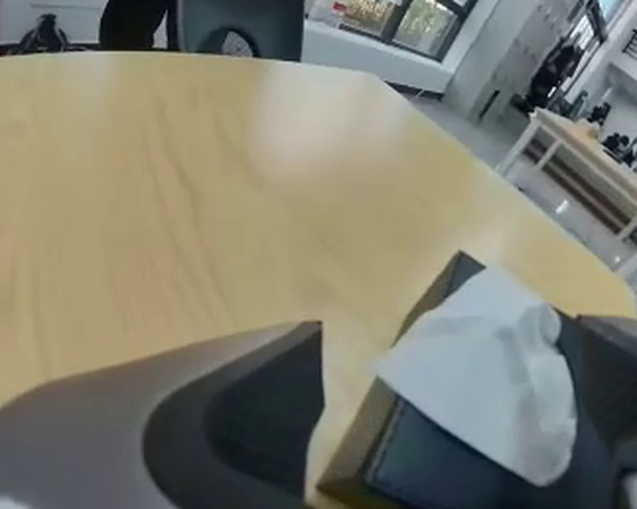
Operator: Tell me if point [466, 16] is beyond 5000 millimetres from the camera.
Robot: no
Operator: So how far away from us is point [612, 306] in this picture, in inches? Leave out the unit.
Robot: 9.4
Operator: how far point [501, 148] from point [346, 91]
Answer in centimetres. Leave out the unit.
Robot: 291.1
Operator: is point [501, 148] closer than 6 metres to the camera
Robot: yes
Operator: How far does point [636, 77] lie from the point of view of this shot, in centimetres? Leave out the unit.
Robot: 232.1
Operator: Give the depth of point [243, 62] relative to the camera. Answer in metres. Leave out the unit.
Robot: 0.378
